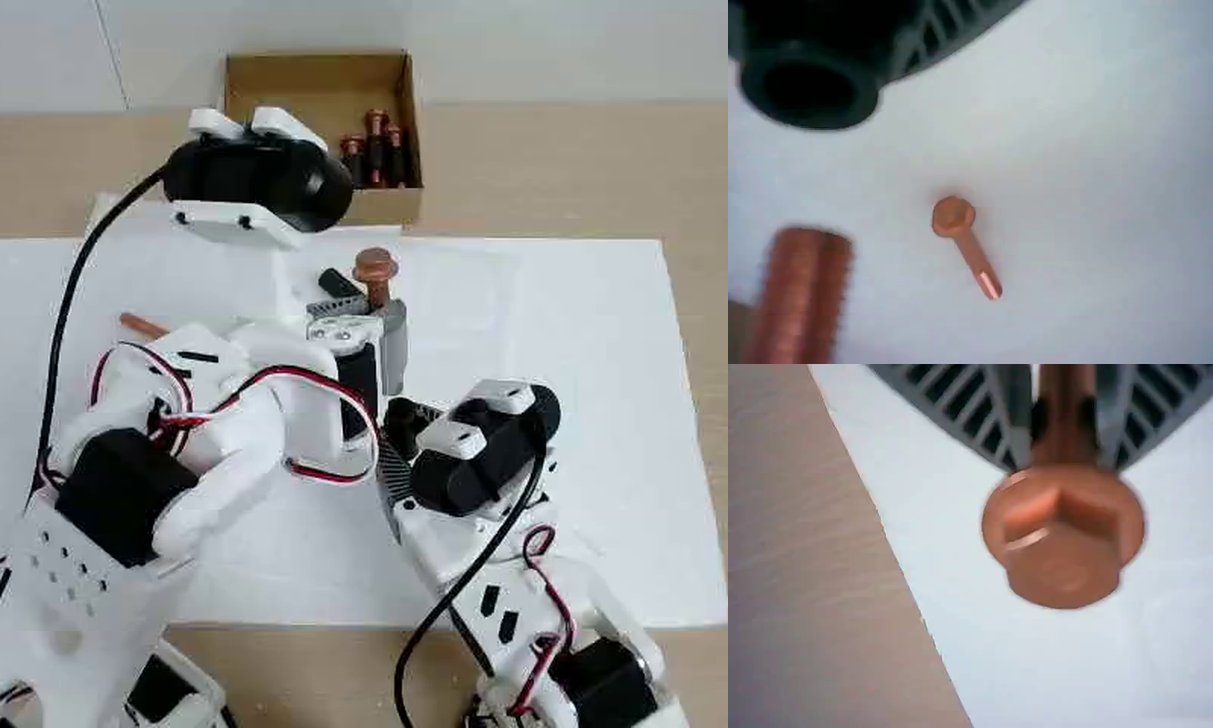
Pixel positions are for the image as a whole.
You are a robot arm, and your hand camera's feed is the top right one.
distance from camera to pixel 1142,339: 23 centimeters
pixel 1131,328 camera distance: 24 centimeters
